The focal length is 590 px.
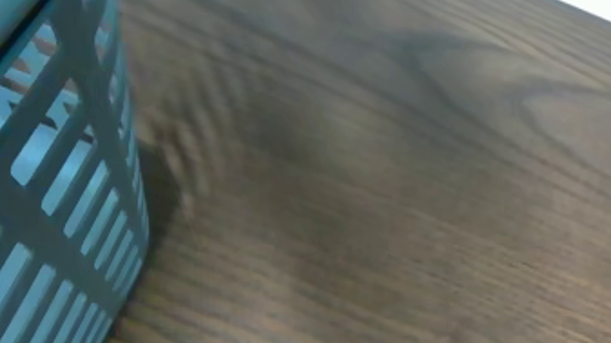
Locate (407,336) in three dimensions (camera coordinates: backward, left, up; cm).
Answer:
(-33.9, -6.0, -9.8)

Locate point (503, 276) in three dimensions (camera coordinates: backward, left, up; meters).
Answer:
(-0.358, -0.126, -0.067)

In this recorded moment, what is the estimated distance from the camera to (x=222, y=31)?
40.8cm

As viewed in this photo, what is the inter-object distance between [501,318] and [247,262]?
15.9 centimetres

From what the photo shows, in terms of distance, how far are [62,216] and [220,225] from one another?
0.510 feet

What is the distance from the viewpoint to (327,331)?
1.107 ft

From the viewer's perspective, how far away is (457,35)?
1.394ft

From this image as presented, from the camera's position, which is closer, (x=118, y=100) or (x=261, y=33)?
(x=118, y=100)

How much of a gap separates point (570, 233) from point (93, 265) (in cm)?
28.9

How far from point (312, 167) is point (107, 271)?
5.55 inches

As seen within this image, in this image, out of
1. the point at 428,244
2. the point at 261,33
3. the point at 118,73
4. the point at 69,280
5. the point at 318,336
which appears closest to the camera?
the point at 118,73

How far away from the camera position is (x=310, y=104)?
39.3 centimetres

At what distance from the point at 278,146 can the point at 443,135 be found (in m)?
0.110

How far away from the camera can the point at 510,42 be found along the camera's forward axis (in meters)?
0.427

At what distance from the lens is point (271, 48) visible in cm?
40.6

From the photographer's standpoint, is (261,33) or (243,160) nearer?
(243,160)

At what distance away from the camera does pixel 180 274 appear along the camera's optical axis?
344 mm

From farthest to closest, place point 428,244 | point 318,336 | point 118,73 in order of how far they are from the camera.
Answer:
point 428,244, point 318,336, point 118,73

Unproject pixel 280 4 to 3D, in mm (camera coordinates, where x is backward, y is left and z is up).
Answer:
(-420, 16, 113)

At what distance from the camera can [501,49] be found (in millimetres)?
424

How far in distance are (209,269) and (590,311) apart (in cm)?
24.0

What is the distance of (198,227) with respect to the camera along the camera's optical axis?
35.5 centimetres
